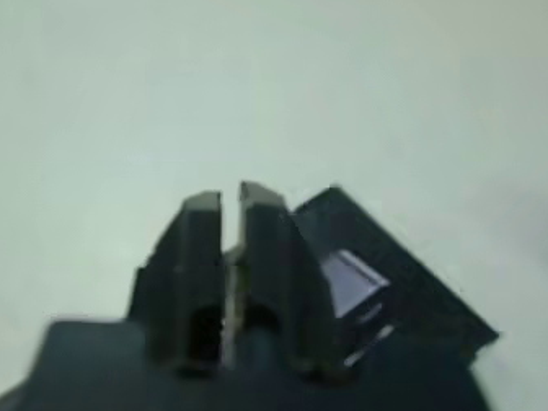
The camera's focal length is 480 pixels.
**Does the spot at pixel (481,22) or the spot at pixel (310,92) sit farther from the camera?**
I think the spot at pixel (481,22).

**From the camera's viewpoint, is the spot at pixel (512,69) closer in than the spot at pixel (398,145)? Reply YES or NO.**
NO

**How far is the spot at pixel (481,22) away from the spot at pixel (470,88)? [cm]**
About 6.4 cm.

